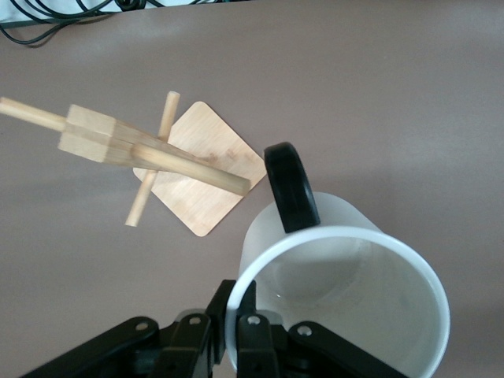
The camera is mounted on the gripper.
in the photo, does the cup have to go down or up to get to the rack @ (157, 157)? -> Up.
To reach where the rack @ (157, 157) sits, must the black handle move closer to the camera or farther from the camera? -> Farther.
Which side of the rack @ (157, 157) is the black handle on in the image, left or right? -> Right.
Up or down: where is the cup in the image relative to the black handle? -> Down.
Which direction, right or left, gets the rack @ (157, 157) over to the cup? -> Right.
